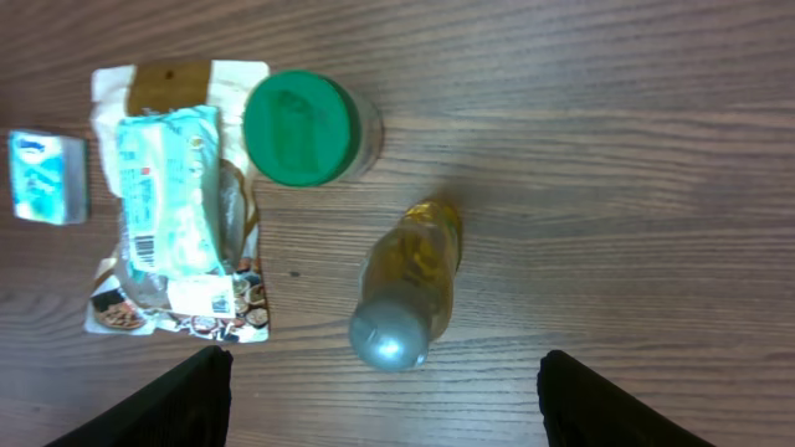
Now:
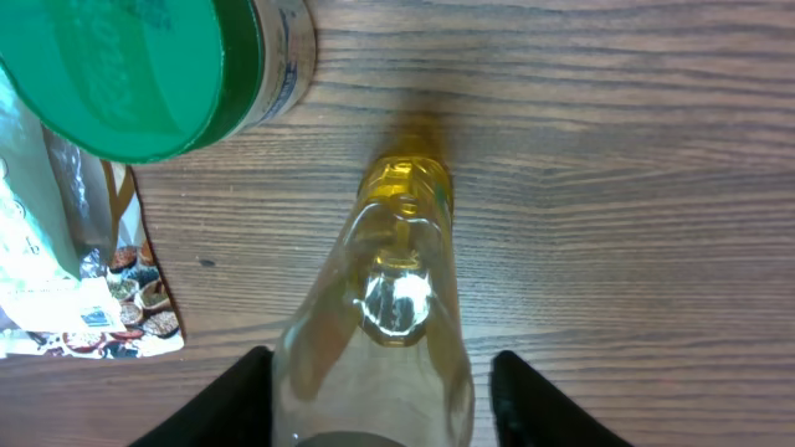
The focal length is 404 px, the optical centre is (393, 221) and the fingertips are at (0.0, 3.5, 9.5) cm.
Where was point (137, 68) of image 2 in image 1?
[306, 142]
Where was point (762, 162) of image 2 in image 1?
[661, 211]
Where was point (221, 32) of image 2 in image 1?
[348, 127]
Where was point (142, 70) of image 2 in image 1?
[308, 142]
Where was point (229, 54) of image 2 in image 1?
[349, 136]
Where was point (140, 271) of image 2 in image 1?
[251, 275]
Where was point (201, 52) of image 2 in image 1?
[337, 136]
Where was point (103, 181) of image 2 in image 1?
[242, 212]
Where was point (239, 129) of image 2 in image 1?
[341, 177]
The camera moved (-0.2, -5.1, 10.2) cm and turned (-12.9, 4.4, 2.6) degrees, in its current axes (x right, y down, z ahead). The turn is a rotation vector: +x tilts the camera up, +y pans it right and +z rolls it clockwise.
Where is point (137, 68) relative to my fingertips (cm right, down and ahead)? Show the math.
Same point in image 1: (306, 142)
Lens distortion: small
Without the rotation = (306, 142) rotated by (12.9, -4.4, -2.6) degrees = (259, 44)
Disparity in x = 259 - 137 = 122 px
Pixels from centre = 259 - 393 = -134 px
Depth = (focal length · move right - pixels from centre · move ahead) / disparity = (404 · (-0.2) - (-134) · 10.2) / 122 = (-80.8 - (-1366.8)) / 122 = 1286 / 122 = 10.5 cm
Right of the camera = (x - centre x) · depth / focal length = (137 - 393) · 10.5 / 404 = -6.7 cm
Down from the camera = (y - centre y) · depth / focal length = (68 - 221) · 10.5 / 404 = -4.0 cm
Offset = (right, down, depth) - fingertips = (-6.7, -4.0, 10.5) - (0.0, 3.5, 9.5) = (-6.7, -7.5, 1.0) cm
Between the fingers? no
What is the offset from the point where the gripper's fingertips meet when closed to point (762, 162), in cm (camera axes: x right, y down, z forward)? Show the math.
Same point in image 1: (661, 211)
Lens distortion: small
Without the rotation = (661, 211) rotated by (12.9, -4.4, -2.6) degrees = (624, 109)
Disparity in x = 624 - 762 = -138 px
Pixels from centre = 624 - 393 = 231 px
Depth = (focal length · move right - pixels from centre · move ahead) / disparity = (404 · (-0.2) - 231 · 10.2) / (-138) = (-80.8 - 2356.2) / (-138) = -2437 / (-138) = 17.7 cm
Right of the camera = (x - centre x) · depth / focal length = (762 - 393) · 17.7 / 404 = 16.2 cm
Down from the camera = (y - centre y) · depth / focal length = (162 - 221) · 17.7 / 404 = -2.6 cm
Offset = (right, down, depth) - fingertips = (16.2, -2.6, 17.7) - (0.0, 3.5, 9.5) = (16.2, -6.1, 8.2) cm
Between the fingers? no
